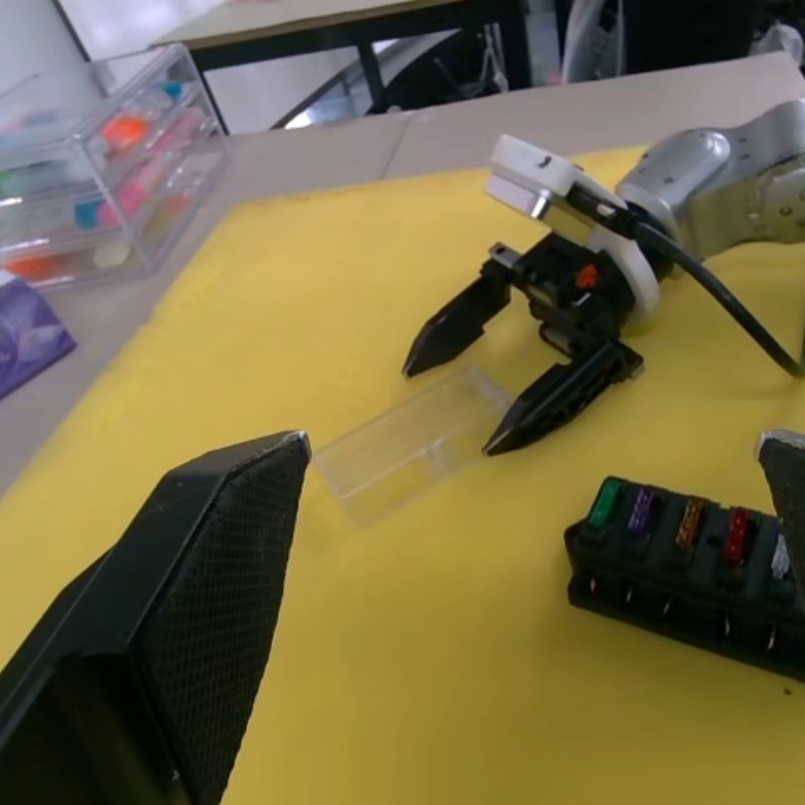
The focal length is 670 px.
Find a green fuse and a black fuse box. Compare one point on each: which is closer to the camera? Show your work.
Green fuse: pixel (602, 507), depth ≈ 23.8 cm
Black fuse box: pixel (690, 569), depth ≈ 21.5 cm
Compare the depths: 21.5 < 23.8
Answer: black fuse box
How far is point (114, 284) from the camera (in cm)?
56.7
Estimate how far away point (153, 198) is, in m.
0.58
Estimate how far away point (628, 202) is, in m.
0.33
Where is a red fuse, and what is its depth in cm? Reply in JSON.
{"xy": [737, 520], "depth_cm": 22.0}
